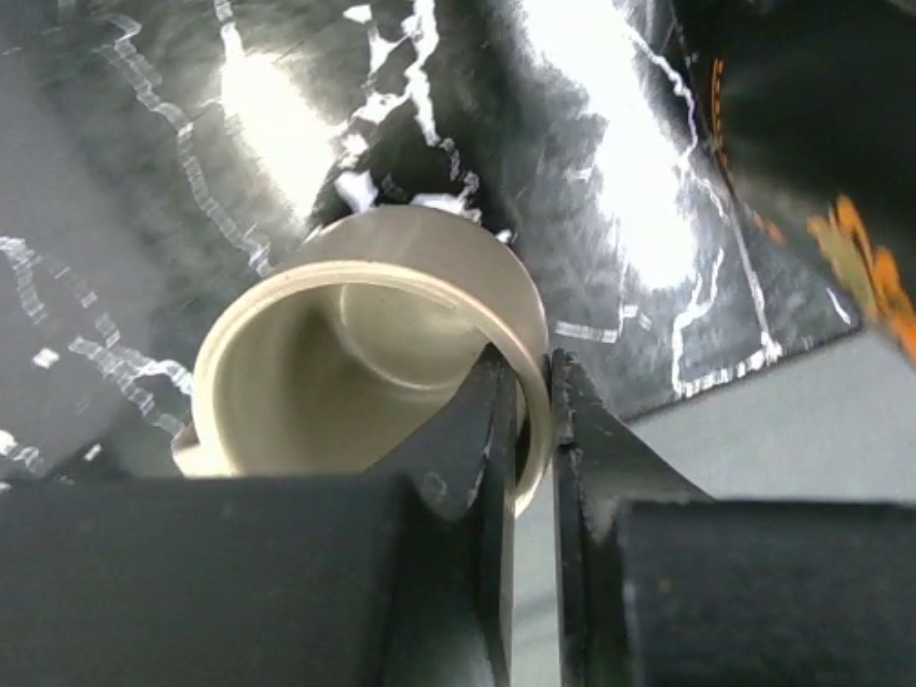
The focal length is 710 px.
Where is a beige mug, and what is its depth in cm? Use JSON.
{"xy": [326, 356], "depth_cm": 17.3}
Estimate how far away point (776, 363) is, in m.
0.203
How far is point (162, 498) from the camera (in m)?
0.034
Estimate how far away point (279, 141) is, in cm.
16.6
